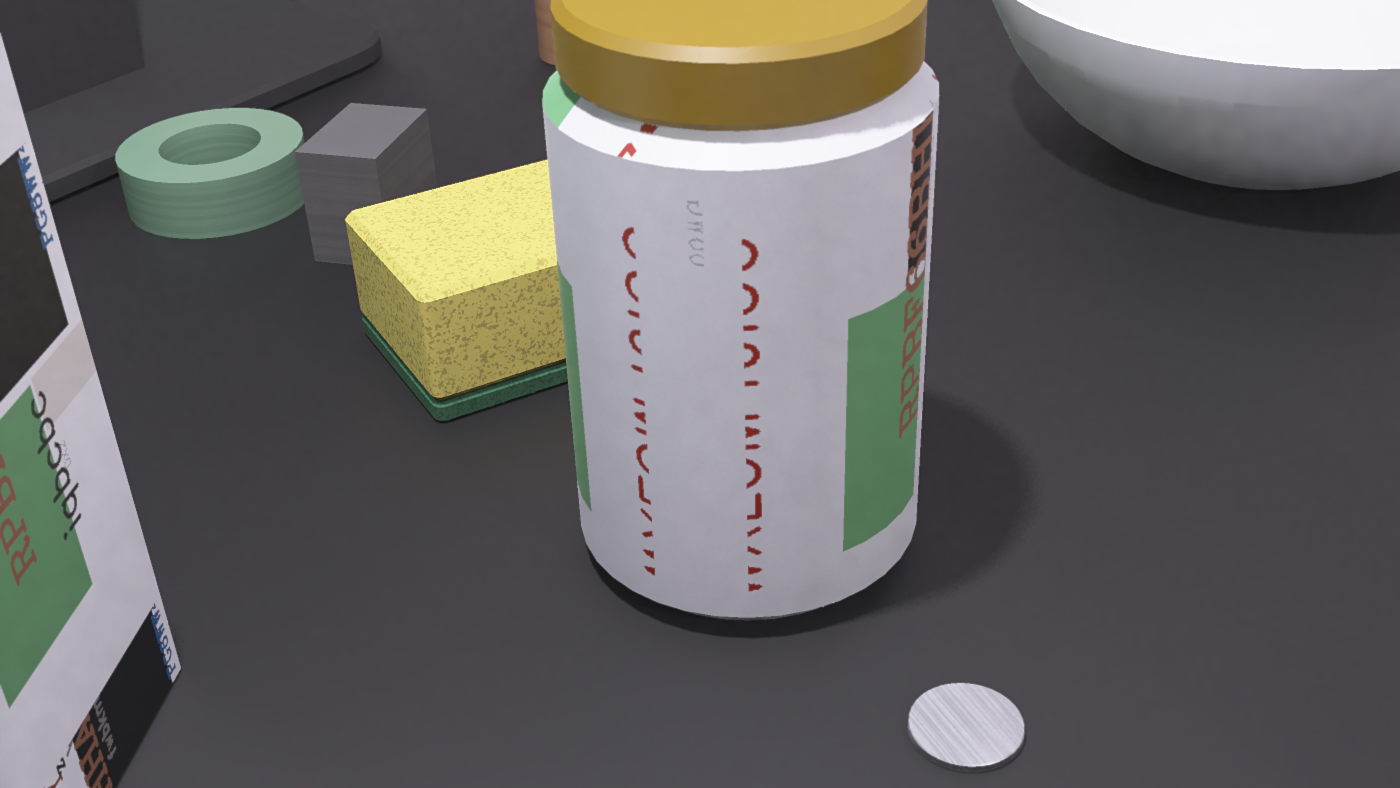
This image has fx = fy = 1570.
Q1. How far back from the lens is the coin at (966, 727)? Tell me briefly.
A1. Looks like 0.300m.

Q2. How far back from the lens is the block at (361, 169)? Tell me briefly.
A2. Looks like 0.451m.

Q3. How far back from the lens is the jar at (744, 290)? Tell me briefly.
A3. Looks like 0.281m.

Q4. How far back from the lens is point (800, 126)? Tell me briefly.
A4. Looks like 0.271m.

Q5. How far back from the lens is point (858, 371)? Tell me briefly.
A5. Looks like 0.298m.

